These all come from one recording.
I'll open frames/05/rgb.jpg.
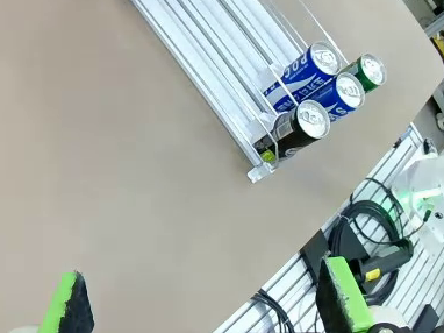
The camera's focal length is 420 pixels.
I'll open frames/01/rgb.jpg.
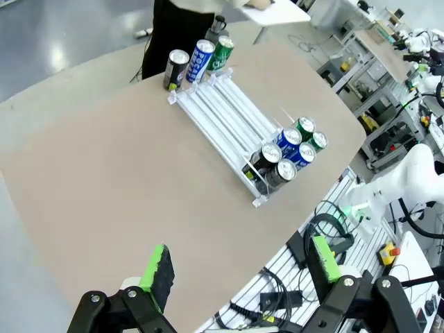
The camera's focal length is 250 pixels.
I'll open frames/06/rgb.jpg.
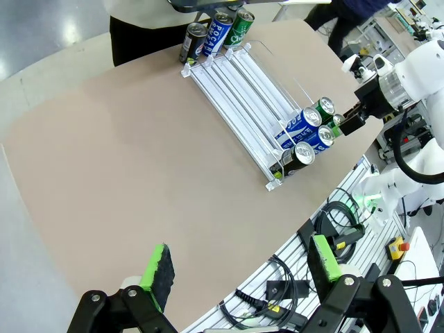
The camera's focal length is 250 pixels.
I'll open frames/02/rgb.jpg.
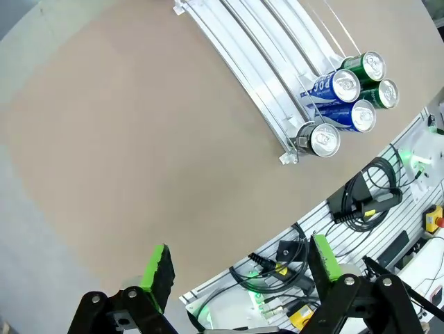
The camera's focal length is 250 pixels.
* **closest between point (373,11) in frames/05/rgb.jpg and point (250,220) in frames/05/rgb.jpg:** point (250,220) in frames/05/rgb.jpg
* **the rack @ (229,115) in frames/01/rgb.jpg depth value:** 720 millimeters
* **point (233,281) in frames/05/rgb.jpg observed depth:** 560 millimeters
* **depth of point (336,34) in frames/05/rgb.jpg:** 796 millimeters
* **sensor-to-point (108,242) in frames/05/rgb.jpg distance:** 501 millimeters
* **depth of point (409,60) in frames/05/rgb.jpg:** 897 millimeters
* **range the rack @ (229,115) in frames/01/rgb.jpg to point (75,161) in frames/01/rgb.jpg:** 438 millimeters
